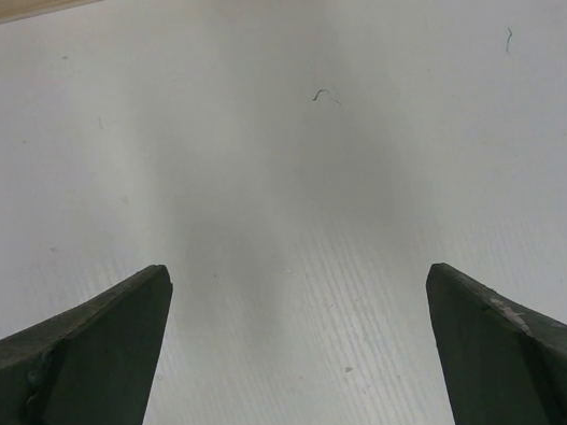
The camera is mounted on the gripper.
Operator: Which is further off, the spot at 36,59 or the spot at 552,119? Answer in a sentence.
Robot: Of the pair the spot at 36,59 and the spot at 552,119, the one farther out is the spot at 552,119.
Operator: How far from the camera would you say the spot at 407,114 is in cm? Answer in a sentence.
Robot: The z-distance from the camera to the spot at 407,114 is 27.8 cm.
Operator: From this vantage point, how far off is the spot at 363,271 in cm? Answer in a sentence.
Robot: The estimated depth of the spot at 363,271 from the camera is 26.4 cm.
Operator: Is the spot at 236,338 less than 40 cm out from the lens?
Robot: Yes
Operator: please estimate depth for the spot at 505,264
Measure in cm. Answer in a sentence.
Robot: From the lens, the spot at 505,264 is about 27.7 cm away.
